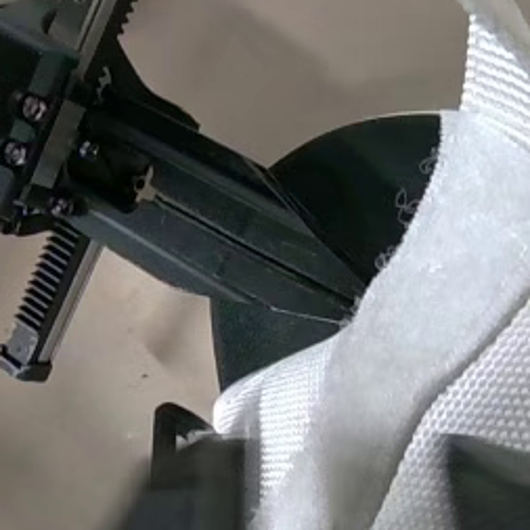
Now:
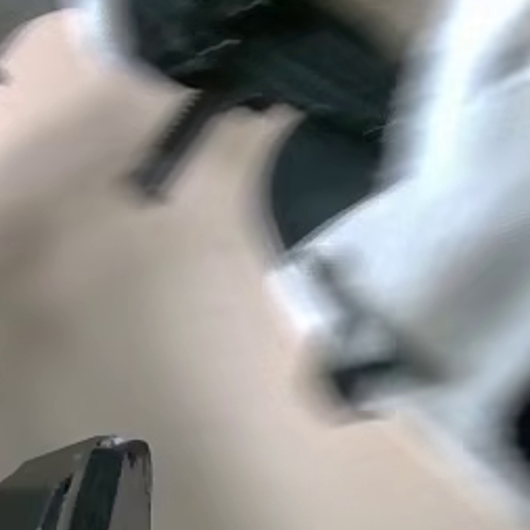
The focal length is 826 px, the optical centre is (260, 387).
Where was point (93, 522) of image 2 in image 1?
on the gripper
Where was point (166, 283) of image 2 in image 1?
[122, 348]
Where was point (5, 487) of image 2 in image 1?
on the gripper
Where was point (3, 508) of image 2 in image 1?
on the gripper
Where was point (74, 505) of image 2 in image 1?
on the gripper
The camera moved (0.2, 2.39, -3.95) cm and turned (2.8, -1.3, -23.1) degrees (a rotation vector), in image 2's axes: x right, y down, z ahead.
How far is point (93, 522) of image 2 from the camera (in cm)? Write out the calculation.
Match in image 1: it moves with the camera, so can't triangulate
Depth by eye ≈ 7.2 cm
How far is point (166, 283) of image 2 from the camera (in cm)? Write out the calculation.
Match in image 1: (122, 348)
Lens distortion: small
Without the rotation = (122, 348) rotated by (-2.8, 1.3, 23.1) degrees = (159, 340)
Shift in y = 340 - 283 = 57 px
Pixels from centre = 340 - 387 = -47 px
Depth = (focal length · move down - pixels from centre · move ahead) / shift = (826 · 2.39 - (-47) · (-3.95)) / 57 = (1974.14 - 185.65) / 57 = 1788.49 / 57 = 31.4 cm
